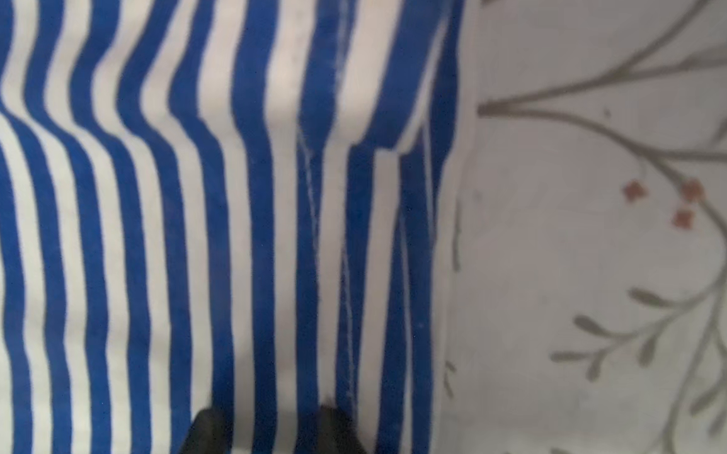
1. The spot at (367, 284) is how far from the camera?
3.5 in.
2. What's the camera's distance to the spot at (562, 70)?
3.4 in.
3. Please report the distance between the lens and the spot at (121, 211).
3.2 in.
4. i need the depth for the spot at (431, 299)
3.7 in.
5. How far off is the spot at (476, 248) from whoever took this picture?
3.7 in.
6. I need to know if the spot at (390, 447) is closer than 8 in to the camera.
Yes.
